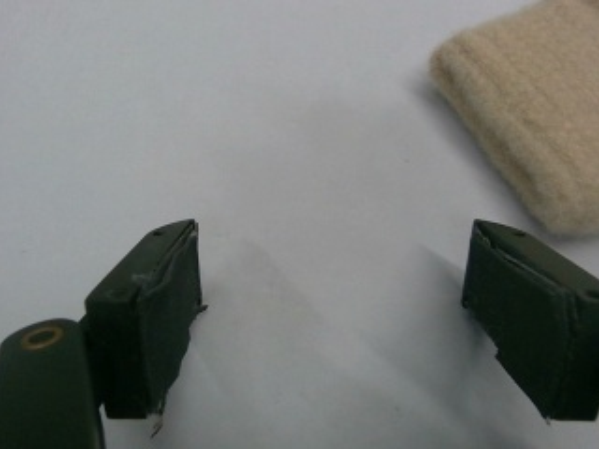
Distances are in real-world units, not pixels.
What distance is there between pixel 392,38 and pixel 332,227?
3.5 inches

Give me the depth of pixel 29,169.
5.1 inches

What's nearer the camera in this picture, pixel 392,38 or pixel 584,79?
Pixel 584,79

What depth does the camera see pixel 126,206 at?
4.8 inches

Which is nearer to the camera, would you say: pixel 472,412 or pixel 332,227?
Pixel 472,412

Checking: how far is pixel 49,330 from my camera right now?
2.5 inches

